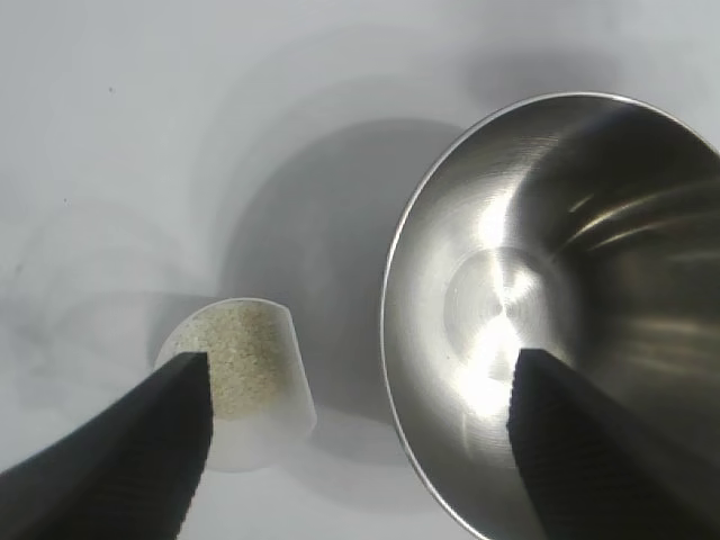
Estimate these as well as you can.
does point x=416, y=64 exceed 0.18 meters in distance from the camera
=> Yes
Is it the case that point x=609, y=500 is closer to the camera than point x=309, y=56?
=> Yes
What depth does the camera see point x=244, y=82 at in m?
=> 0.331 meters
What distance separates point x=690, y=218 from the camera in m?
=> 0.318 meters
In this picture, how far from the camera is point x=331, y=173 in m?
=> 0.342 meters
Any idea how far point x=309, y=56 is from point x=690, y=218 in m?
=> 0.232 meters
